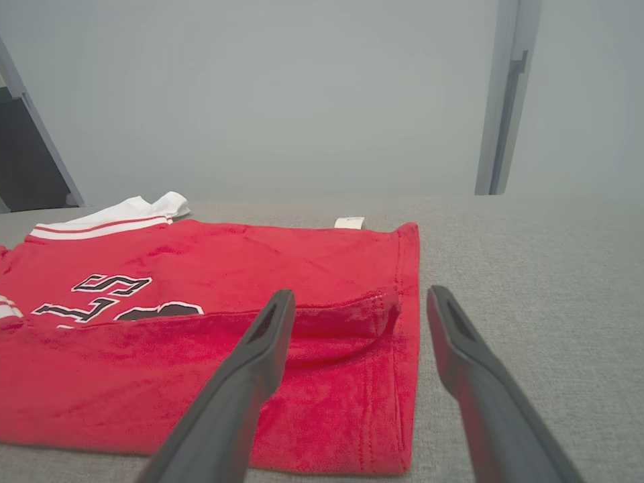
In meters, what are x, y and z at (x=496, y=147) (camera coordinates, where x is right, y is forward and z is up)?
(0.353, 0.654, 0.191)

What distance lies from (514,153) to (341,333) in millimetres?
644

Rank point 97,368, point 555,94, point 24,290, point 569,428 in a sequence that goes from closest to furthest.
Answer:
point 569,428, point 97,368, point 24,290, point 555,94

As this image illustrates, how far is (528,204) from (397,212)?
6.08 inches

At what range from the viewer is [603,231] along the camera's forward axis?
0.980 ft

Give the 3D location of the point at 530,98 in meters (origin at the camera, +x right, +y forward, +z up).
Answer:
(0.388, 0.598, 0.267)

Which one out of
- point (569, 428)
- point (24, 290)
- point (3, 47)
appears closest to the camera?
point (569, 428)

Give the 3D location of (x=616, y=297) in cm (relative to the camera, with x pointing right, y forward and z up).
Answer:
(21.8, 21.9, -4.1)

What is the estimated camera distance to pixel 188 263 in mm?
295

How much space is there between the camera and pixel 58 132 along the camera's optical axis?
2.727ft

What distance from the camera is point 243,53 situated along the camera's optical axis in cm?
66.3

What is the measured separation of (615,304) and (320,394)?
0.720 ft

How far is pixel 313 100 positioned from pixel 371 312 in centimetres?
59.6

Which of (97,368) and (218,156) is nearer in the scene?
(97,368)

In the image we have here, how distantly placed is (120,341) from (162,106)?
66.2 cm

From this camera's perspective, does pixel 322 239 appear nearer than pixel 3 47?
Yes

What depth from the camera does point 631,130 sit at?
22.86 inches

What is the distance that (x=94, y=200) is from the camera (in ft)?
2.986

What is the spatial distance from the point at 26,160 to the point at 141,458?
5.799 feet

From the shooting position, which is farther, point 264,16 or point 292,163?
point 292,163

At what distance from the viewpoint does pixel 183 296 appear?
255 millimetres

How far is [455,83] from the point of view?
0.615 meters

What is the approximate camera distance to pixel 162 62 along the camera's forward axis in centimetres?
70.1
